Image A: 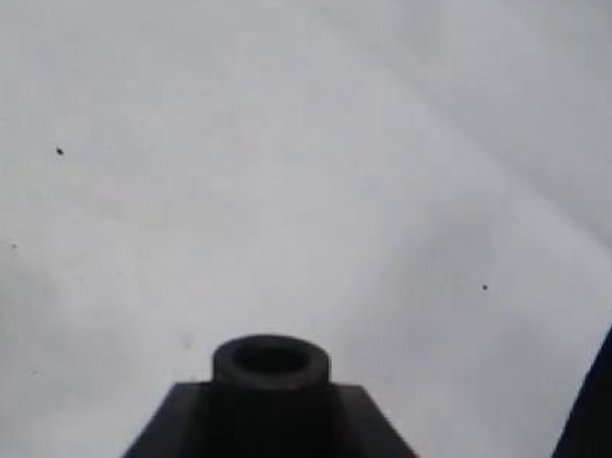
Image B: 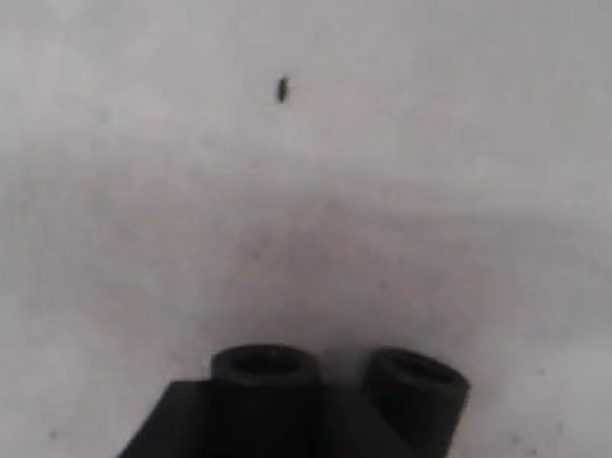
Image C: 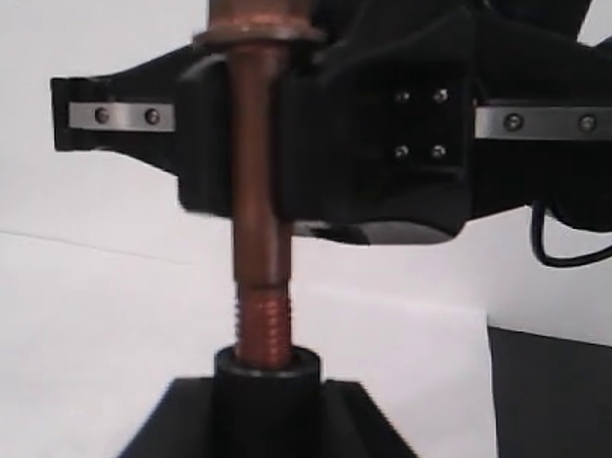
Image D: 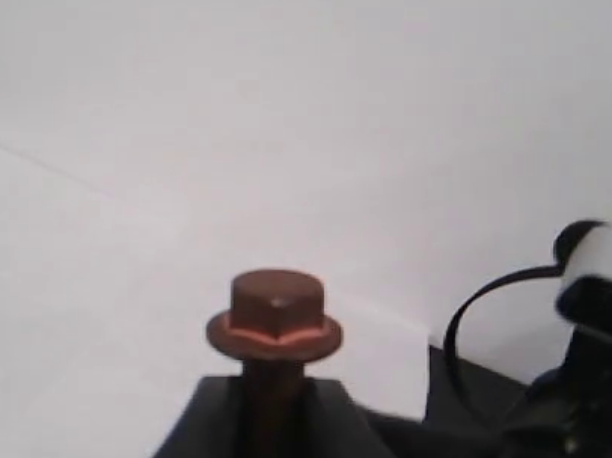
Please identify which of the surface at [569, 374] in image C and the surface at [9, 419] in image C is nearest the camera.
the surface at [9, 419] in image C
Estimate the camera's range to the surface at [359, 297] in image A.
33.9 centimetres
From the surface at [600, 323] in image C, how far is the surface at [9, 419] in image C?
54.4 centimetres
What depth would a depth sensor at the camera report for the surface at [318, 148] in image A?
36.6 centimetres
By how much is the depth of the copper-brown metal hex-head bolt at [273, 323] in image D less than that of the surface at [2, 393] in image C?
46.3 centimetres
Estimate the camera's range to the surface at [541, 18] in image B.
14.4 centimetres
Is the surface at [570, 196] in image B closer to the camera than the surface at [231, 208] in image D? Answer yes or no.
yes
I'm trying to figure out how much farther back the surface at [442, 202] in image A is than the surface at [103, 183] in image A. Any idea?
6.5 centimetres
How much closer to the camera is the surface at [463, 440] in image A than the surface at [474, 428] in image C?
25.5 centimetres
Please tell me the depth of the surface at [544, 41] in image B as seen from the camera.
14.5 centimetres
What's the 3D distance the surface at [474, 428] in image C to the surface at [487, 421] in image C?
1.6 centimetres
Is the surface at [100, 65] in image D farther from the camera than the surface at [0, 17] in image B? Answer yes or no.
yes
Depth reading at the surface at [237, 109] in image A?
35.8 centimetres
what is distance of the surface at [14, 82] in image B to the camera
11.9 centimetres
